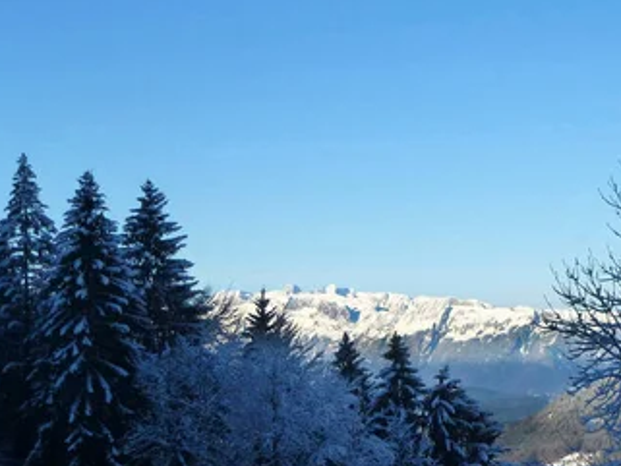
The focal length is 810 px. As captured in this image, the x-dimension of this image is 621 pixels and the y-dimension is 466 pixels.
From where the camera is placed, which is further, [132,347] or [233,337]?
[233,337]

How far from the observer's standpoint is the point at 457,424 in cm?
3007

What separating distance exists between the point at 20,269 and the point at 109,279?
10.8m

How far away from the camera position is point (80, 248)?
93.0 feet

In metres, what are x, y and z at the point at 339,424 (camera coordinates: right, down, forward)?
(0.97, 6.52, 27.31)

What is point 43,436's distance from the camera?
1068 inches

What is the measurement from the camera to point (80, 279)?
2766cm

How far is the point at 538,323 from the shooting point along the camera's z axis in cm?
1262

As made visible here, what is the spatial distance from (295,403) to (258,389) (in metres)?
1.36

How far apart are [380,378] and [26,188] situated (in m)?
18.0

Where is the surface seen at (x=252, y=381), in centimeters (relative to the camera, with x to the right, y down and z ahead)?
(-198, 514, 2811)

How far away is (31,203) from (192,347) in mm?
12088

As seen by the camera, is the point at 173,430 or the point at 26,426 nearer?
the point at 173,430

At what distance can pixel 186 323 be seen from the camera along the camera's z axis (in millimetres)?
35075

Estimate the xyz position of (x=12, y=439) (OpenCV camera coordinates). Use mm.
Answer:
(-12312, 8677, 35000)

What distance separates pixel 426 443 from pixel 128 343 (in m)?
11.3

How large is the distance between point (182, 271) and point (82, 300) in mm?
9268

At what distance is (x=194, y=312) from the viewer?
36165 mm

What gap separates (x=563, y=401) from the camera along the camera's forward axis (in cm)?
1401

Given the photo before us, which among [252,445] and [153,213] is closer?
[252,445]

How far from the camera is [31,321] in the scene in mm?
35619
